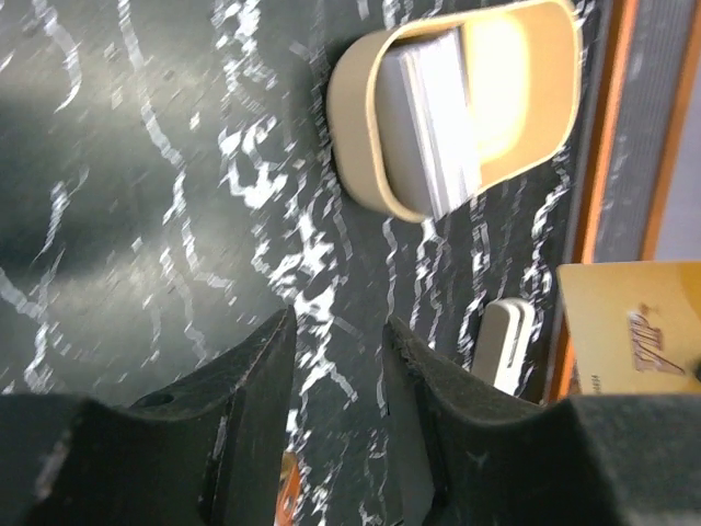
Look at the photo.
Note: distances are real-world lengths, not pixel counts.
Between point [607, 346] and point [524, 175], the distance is 224 mm.
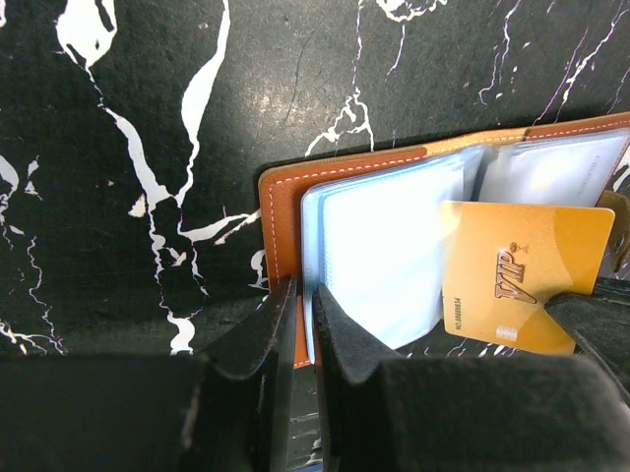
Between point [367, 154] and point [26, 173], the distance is 97 mm.
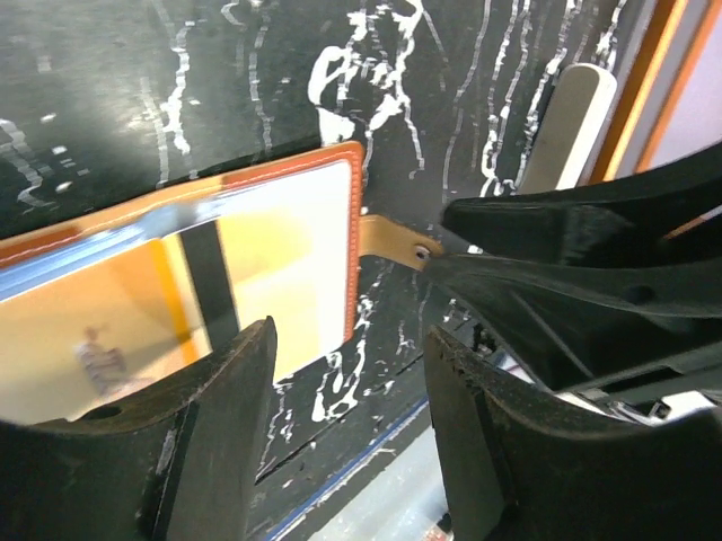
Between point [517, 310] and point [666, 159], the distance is 504 mm.
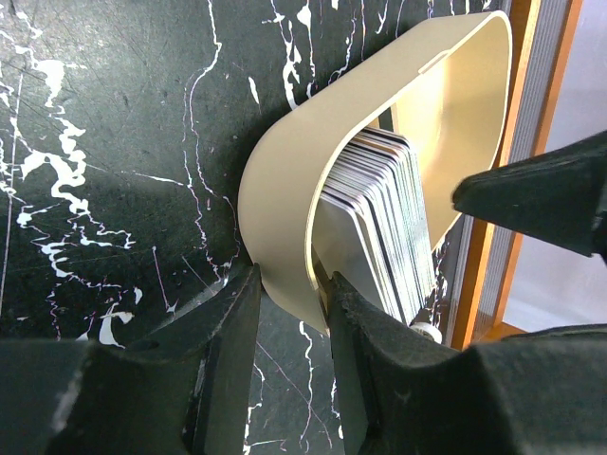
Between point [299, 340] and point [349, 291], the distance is 106 mm.
